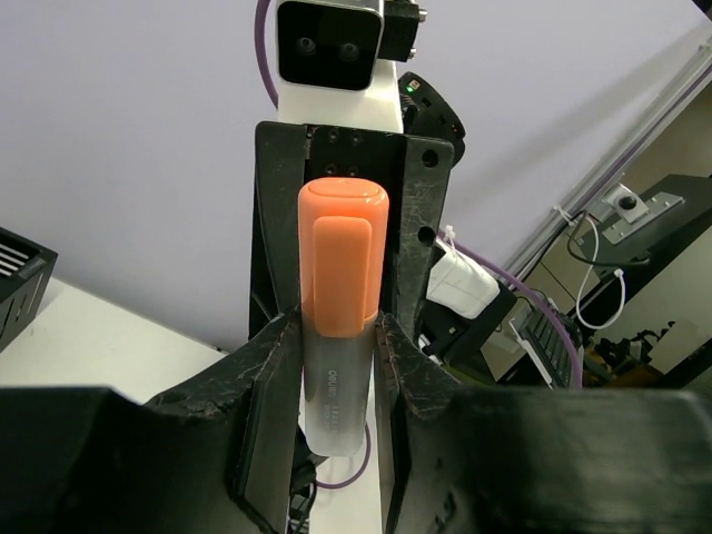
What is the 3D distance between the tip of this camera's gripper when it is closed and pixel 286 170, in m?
0.067

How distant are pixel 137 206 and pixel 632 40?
803 mm

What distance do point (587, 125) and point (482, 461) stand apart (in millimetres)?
779

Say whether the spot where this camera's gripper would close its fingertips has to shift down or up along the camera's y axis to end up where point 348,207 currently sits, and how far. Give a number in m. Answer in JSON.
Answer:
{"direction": "up", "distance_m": 0.032}

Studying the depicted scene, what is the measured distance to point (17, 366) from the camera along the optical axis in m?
0.573

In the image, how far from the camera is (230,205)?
2.374 feet

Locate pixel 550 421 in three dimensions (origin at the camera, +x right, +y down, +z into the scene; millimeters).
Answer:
(15, 11, 33)

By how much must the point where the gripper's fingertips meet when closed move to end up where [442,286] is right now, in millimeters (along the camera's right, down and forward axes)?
(91, -1, 283)

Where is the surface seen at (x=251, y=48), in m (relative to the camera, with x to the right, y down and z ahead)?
(-0.147, -0.316, 0.615)

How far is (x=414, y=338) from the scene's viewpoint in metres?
0.172

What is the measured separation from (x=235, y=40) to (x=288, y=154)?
53.2 centimetres

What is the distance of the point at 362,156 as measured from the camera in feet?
0.633

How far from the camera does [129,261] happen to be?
0.762 meters

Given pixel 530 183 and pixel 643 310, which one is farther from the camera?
pixel 643 310

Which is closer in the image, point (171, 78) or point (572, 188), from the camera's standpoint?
point (171, 78)

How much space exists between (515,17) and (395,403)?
0.690m

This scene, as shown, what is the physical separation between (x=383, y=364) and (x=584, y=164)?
29.25 inches

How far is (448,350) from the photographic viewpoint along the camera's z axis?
53.2 centimetres

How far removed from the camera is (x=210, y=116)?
65.6 cm

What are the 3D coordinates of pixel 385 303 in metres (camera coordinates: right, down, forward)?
(0.011, 0.012, 0.169)

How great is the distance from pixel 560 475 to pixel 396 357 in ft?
0.229

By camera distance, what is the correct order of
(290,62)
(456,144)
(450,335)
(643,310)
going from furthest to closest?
(643,310)
(450,335)
(456,144)
(290,62)

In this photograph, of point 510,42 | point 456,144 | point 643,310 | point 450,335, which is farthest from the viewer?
point 643,310

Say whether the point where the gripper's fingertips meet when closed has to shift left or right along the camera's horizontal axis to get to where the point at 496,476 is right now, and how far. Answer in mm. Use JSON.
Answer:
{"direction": "right", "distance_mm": 17}

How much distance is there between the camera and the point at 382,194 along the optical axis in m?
0.112

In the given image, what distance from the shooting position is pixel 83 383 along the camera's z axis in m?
0.609

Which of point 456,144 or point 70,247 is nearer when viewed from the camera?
point 456,144
